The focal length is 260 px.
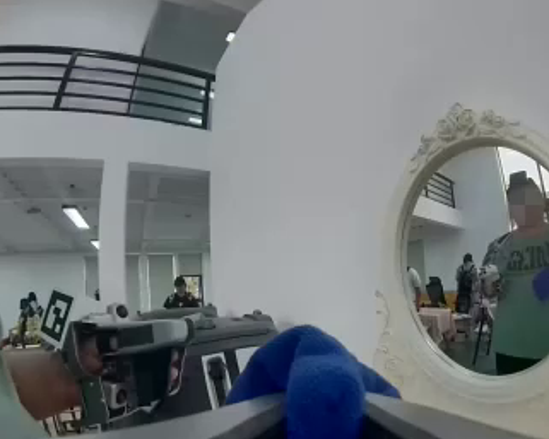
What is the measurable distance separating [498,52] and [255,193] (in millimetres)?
1355

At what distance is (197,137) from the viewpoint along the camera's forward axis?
2761 mm

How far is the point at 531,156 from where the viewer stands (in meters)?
0.39

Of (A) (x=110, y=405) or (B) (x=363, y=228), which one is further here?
(B) (x=363, y=228)

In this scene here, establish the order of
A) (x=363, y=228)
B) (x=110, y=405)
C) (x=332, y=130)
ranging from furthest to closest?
(x=332, y=130) → (x=363, y=228) → (x=110, y=405)

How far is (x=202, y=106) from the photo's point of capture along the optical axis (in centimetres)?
304.4

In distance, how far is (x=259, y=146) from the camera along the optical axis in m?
1.64

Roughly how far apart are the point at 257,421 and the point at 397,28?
1.08 meters

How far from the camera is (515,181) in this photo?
1.433ft

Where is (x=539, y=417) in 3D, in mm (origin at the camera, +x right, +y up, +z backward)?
(527, -389, -254)

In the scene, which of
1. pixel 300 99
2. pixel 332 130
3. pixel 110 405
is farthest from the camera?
pixel 300 99

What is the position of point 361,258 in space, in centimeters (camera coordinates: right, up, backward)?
(28.1, -12.4, -79.8)

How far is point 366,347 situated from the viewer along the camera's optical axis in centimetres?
73.9

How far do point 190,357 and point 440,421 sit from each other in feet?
2.68

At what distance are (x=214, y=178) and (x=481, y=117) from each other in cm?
231.2

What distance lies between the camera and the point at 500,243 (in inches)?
18.09

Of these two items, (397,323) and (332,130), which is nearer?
(397,323)

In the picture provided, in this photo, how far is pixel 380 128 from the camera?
776 millimetres

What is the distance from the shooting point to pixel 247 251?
167.9 centimetres

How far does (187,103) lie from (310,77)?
2.29m

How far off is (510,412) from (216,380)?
812mm

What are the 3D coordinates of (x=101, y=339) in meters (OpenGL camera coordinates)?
(-0.205, -0.128, -0.260)

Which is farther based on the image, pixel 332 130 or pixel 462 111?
pixel 332 130
